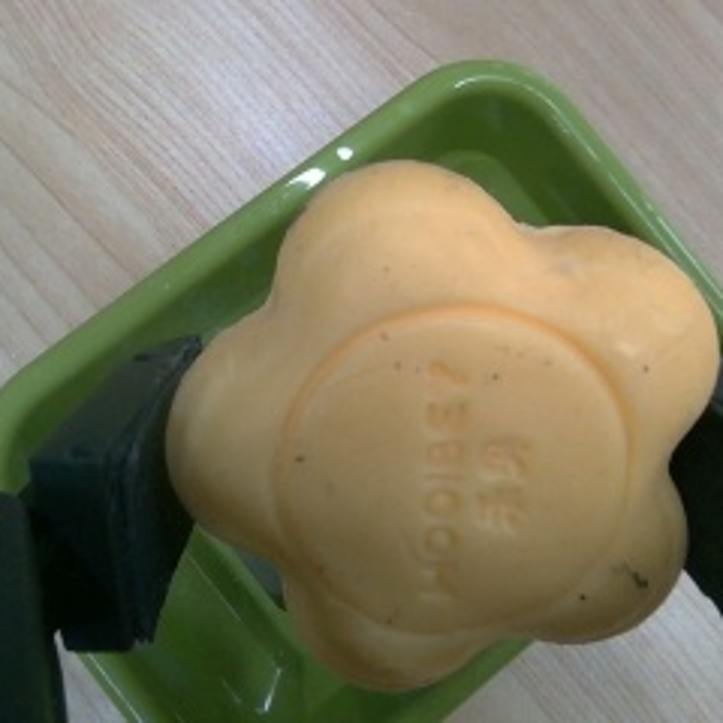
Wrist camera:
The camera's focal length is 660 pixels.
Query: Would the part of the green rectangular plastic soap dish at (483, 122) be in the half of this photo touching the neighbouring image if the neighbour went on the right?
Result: Yes
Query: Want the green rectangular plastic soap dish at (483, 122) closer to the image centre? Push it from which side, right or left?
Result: Right
